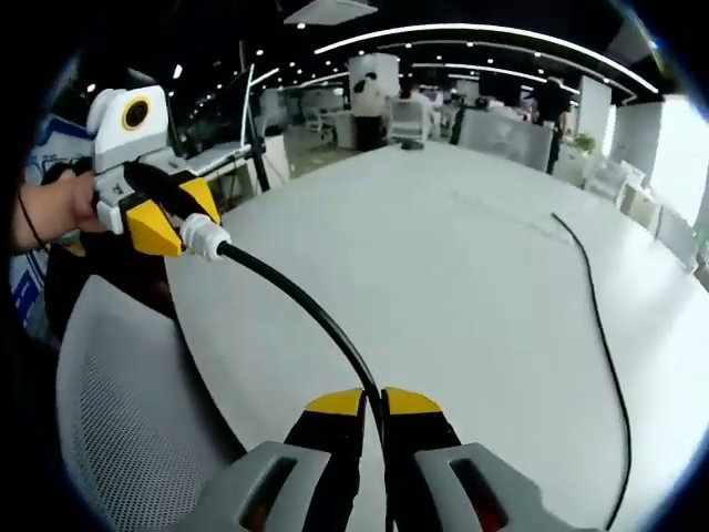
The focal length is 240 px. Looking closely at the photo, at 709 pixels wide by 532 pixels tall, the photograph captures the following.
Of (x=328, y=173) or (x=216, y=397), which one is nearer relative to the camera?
(x=216, y=397)

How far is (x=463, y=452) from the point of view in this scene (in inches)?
1.87

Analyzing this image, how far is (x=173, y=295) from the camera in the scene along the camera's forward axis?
31.5 cm

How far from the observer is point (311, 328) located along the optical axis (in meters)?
0.26

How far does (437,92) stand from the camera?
2.62m

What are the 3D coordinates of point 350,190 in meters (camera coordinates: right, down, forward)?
(-0.035, -0.210, 0.552)

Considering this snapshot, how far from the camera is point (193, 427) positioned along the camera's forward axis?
158 mm

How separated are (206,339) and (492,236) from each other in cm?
48.0

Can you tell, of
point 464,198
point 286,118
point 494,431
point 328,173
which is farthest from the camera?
point 286,118

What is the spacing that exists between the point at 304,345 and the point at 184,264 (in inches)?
13.86

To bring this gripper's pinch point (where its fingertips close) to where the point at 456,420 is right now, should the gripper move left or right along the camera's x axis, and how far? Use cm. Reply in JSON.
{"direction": "right", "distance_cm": 7.9}

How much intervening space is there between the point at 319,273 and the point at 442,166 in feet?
1.94

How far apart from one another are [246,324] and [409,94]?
297.4cm

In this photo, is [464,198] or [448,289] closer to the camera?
[448,289]

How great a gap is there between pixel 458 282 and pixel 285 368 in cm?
23.9

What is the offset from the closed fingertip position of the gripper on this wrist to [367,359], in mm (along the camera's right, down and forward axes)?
(-1, 24, 102)

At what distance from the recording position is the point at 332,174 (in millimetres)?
660

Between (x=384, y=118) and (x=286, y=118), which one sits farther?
(x=286, y=118)

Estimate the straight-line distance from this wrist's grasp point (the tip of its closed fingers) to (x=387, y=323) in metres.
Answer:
0.14

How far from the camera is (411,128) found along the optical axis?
2.35m

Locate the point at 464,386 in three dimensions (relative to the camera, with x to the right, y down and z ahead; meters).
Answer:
(0.096, 0.107, 0.193)

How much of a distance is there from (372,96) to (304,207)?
127.59 inches

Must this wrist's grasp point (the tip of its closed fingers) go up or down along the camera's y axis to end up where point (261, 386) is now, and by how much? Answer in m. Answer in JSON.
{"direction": "down", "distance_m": 0.053}

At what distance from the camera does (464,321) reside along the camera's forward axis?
0.816 ft

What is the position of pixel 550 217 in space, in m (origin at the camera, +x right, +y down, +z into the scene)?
(0.450, -0.139, 0.425)

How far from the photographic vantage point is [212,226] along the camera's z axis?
0.10 m

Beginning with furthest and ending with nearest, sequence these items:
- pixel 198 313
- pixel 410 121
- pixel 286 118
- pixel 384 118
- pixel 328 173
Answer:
pixel 286 118 → pixel 384 118 → pixel 410 121 → pixel 328 173 → pixel 198 313
